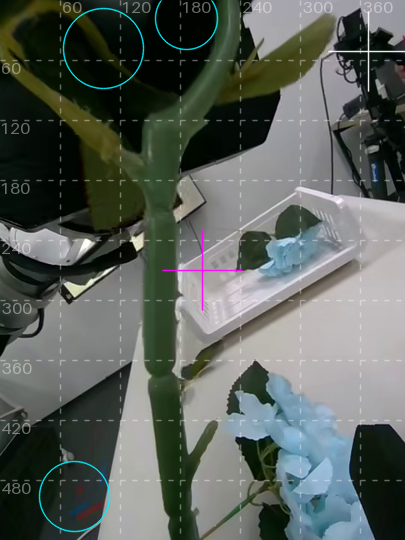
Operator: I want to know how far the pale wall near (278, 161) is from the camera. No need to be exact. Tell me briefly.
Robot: 7 ft or so.
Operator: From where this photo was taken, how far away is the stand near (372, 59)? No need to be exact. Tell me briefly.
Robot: Maybe 3 ft.
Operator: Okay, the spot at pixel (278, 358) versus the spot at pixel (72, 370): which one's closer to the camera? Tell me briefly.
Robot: Should be the spot at pixel (278, 358).
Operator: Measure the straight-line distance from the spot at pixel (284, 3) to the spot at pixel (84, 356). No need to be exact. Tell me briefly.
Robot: Straight line: 9 ft.
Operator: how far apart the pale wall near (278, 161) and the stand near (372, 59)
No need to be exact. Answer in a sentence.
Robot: That's roughly 5 ft.
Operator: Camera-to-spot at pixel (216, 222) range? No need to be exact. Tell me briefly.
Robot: Somewhere near 8 ft.
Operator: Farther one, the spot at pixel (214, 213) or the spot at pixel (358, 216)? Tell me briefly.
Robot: The spot at pixel (214, 213), I'd say.
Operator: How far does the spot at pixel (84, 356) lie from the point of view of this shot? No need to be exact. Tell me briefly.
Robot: 9 ft, roughly.
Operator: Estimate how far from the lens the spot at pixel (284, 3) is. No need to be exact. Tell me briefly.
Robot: About 6 ft from the camera.
